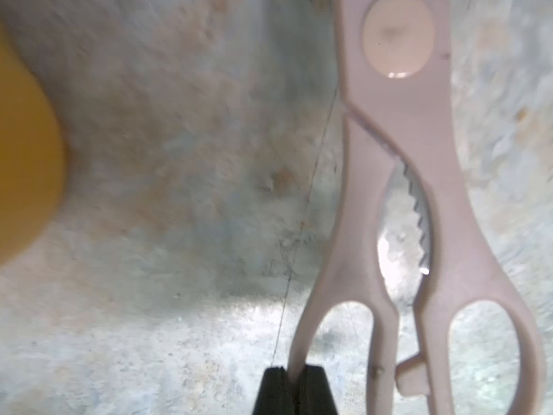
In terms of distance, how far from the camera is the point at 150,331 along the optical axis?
0.456 feet

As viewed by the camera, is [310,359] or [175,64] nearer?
[175,64]

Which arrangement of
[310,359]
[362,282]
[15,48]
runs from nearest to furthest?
[362,282], [15,48], [310,359]

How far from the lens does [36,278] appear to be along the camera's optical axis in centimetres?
13.3

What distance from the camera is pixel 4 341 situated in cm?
14.2

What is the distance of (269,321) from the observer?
0.447ft

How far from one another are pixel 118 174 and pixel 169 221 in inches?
0.98

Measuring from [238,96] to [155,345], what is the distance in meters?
0.11

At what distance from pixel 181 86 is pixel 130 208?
4.8 cm

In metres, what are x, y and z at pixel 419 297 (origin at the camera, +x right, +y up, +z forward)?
(0.040, -0.024, 0.085)

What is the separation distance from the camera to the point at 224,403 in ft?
0.48

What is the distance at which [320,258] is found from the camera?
129mm

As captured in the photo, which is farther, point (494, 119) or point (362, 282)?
point (494, 119)

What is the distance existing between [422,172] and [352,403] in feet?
0.38

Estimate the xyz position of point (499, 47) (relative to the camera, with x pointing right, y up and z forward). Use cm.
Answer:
(8.3, 5.5, 11.1)

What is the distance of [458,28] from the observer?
0.11 m

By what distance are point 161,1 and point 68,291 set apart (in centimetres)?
11.3

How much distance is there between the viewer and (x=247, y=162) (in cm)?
12.2

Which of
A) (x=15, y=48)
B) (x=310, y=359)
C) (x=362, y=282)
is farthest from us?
(x=310, y=359)

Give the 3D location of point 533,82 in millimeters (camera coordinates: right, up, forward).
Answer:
(98, 45, 113)

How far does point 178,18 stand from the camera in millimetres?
111

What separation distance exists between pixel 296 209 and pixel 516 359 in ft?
0.39
